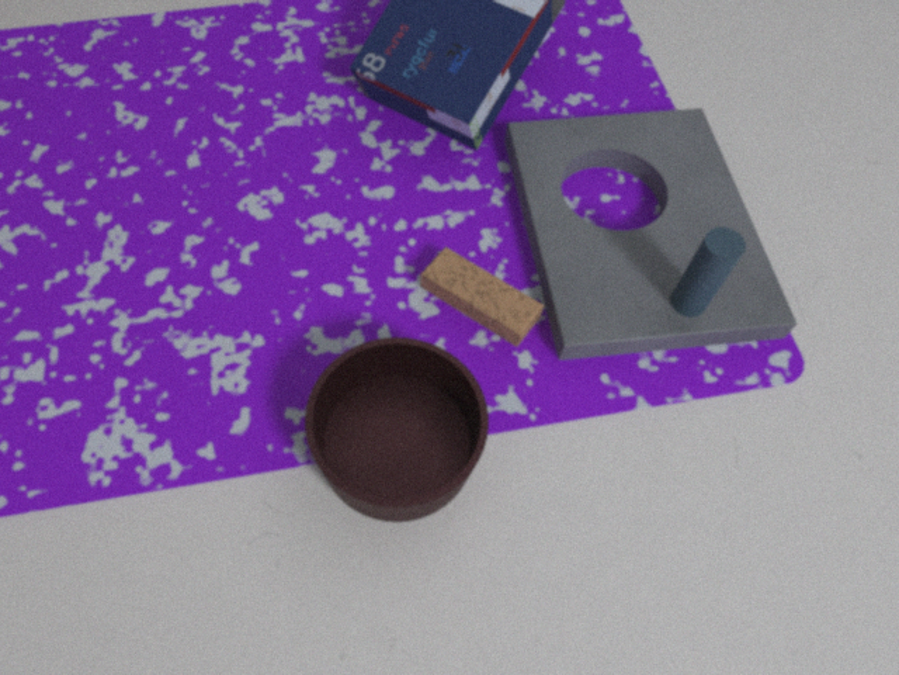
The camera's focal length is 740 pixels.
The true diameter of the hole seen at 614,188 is 5.0 centimeters.
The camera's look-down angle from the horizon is 60°.
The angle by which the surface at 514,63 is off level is 89°.
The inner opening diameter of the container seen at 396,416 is 6.2 centimeters.
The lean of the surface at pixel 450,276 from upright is 90°.
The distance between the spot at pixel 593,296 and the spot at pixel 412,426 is 9.7 centimeters.
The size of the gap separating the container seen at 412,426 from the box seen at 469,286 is 3.4 centimeters.
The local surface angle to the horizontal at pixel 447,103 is 25°.
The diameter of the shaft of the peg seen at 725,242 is 1.5 centimeters.
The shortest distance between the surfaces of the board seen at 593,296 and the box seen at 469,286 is 0.4 centimeters.
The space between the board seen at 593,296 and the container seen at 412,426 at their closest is 4.7 centimeters.
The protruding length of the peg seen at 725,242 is 4.2 centimeters.
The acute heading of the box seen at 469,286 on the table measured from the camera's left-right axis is 35°.
